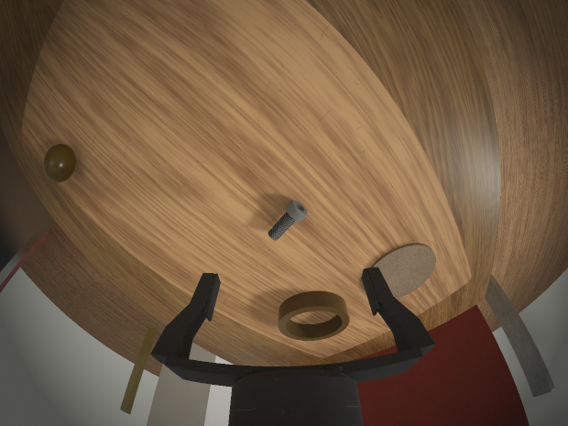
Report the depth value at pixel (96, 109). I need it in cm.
14.6 cm
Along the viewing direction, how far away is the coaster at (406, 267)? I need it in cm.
24.0 cm
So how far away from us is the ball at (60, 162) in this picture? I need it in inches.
5.5 in
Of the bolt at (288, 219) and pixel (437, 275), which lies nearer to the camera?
the bolt at (288, 219)
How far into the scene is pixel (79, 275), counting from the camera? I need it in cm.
146.8 cm
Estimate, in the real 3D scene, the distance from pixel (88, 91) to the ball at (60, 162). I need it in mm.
77 mm
